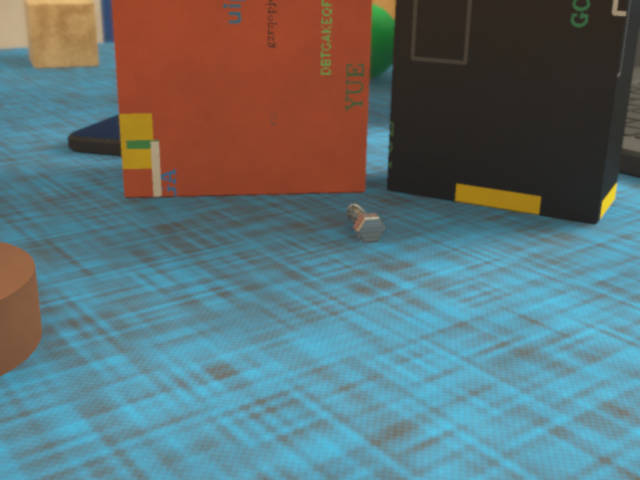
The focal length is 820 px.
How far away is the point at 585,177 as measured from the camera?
1.015 feet

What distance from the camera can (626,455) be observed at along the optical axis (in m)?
0.17

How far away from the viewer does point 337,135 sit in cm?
33.8

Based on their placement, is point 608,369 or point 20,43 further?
point 20,43

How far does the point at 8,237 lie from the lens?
0.949 feet

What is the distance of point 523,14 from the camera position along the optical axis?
30.3 cm

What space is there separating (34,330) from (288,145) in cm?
15.3

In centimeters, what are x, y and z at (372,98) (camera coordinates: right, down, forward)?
(3.6, -9.6, 56.0)

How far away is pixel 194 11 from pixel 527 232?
0.15 meters

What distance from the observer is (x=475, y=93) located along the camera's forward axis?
1.050ft

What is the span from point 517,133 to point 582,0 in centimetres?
5.3

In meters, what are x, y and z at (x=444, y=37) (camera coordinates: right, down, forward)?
(0.048, -0.079, 0.320)

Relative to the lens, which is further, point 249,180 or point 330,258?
point 249,180

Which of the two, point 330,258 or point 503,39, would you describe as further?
point 503,39

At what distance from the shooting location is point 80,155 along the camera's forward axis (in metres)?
0.40

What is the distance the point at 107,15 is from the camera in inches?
119.13

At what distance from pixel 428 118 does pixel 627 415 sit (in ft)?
0.57

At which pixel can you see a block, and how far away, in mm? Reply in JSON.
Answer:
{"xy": [61, 33], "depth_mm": 658}
